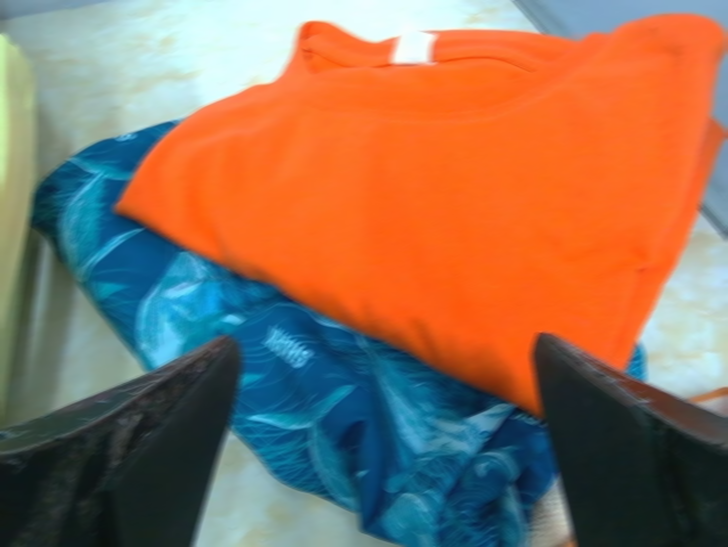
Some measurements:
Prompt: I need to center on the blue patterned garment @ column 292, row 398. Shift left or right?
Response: Left

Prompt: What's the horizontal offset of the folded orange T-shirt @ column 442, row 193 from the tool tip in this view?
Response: Right 0.9 inches

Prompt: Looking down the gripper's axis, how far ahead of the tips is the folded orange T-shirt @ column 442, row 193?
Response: 3.1 inches

